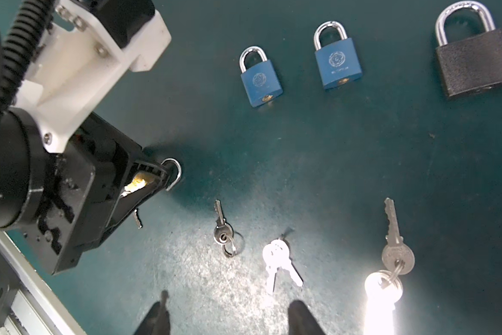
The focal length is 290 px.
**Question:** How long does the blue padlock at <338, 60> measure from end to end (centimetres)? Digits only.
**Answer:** 4.5

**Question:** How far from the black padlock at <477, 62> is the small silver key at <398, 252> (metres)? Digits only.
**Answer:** 0.106

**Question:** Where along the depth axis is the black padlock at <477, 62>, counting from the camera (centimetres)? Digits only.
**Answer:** 15.5

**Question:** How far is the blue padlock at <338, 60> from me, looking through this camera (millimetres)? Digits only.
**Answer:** 188

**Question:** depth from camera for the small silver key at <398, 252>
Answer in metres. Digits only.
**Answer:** 0.167

